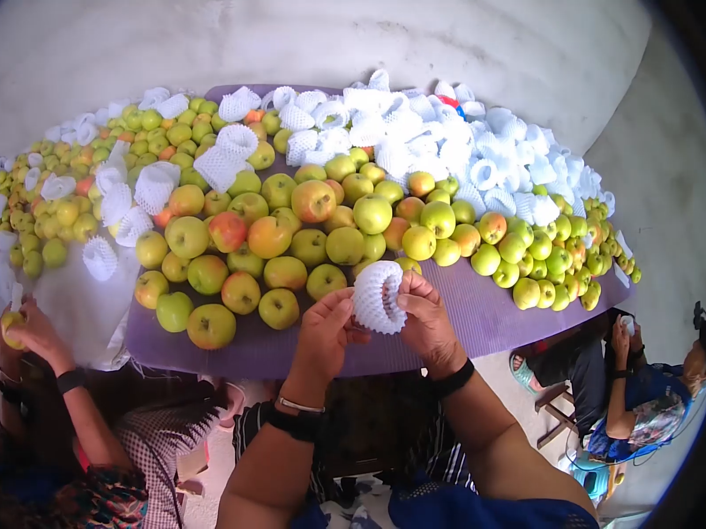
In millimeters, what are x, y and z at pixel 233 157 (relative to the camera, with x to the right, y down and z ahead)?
(-212, -195, 428)

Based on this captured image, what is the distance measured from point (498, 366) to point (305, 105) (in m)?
1.113

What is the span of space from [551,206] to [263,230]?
0.615 meters

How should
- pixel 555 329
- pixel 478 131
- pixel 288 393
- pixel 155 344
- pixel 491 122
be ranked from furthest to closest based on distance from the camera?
pixel 491 122
pixel 478 131
pixel 555 329
pixel 155 344
pixel 288 393

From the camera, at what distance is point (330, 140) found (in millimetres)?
538

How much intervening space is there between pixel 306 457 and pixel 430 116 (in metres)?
0.773

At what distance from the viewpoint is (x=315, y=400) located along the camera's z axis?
0.298 metres

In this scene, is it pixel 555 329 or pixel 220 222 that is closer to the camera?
pixel 220 222

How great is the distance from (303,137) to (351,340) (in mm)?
406

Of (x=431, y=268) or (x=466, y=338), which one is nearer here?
(x=466, y=338)

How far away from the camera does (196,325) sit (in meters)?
0.327

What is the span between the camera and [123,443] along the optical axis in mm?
220

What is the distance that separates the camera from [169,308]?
1.088 feet

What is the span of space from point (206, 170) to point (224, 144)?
2.83 inches

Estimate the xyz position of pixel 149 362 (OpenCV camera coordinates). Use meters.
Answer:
(-0.312, 0.157, 0.315)

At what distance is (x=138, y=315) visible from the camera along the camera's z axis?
1.164ft

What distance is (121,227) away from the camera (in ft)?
1.237

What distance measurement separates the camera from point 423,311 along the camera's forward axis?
0.308 meters

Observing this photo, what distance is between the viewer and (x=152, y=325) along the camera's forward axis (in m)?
0.354

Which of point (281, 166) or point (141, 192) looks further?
point (281, 166)

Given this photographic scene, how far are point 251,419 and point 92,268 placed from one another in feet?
1.356

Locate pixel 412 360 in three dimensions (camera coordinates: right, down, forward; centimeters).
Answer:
(10.3, 16.3, 43.3)

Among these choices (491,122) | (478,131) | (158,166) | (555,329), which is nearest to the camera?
(158,166)
